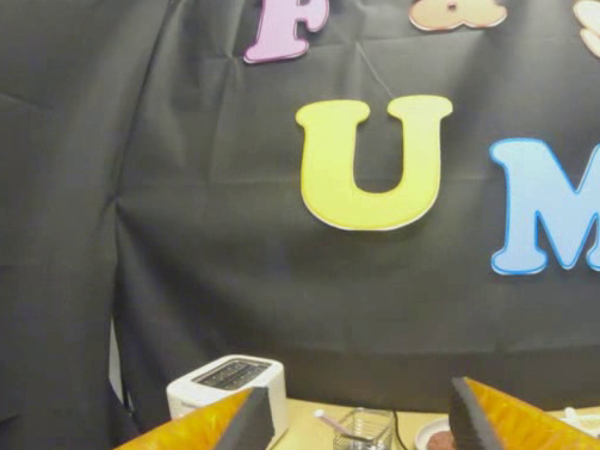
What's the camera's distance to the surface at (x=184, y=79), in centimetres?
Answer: About 106.5 centimetres.
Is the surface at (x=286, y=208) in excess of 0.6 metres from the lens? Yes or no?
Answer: yes
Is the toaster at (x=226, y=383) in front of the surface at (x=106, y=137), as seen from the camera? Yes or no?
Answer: yes
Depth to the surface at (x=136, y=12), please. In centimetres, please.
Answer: Roughly 108.0 centimetres from the viewpoint.
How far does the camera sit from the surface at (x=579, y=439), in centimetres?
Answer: Approximately 7.5 centimetres.
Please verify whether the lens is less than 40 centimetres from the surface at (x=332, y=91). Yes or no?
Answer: no
